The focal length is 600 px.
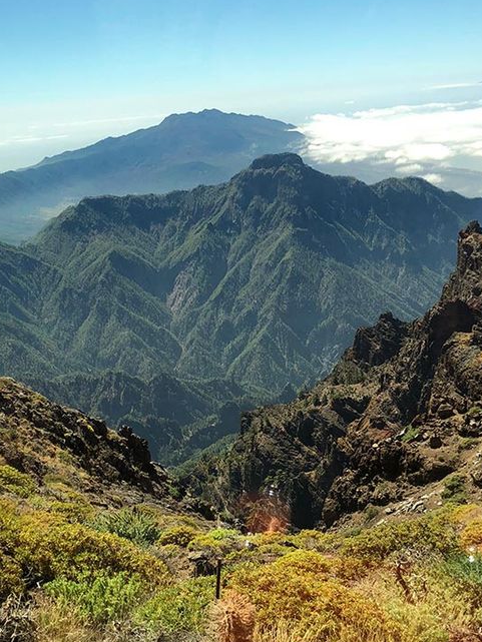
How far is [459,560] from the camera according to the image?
31.5ft

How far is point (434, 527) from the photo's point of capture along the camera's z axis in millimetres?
14979

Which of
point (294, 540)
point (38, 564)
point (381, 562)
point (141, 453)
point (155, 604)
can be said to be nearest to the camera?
point (155, 604)

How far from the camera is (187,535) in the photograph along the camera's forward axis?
18085 mm

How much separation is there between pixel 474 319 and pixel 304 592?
6310 centimetres

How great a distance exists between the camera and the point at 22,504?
1513cm

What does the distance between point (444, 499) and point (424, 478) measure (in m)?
6.31

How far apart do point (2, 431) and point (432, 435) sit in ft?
74.1

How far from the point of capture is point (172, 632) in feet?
20.3

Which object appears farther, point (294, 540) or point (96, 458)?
point (96, 458)

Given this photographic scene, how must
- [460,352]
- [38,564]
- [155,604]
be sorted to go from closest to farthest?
[155,604]
[38,564]
[460,352]

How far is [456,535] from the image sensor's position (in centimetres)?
1440

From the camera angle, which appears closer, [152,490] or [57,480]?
[57,480]

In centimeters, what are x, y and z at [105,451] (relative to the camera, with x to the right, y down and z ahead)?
(-789, 765, 3439)

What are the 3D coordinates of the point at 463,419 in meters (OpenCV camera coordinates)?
(12.40, 5.58, 33.67)

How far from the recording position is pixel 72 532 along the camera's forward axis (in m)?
9.67

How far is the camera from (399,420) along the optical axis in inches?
2611

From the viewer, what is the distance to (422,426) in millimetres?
37663

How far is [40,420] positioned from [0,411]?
225 centimetres

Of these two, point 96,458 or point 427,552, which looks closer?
point 427,552

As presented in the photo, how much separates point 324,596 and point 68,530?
4.88 metres

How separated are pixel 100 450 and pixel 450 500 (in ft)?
65.0

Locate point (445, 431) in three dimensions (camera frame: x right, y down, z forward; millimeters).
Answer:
(11421, 6262, 33685)
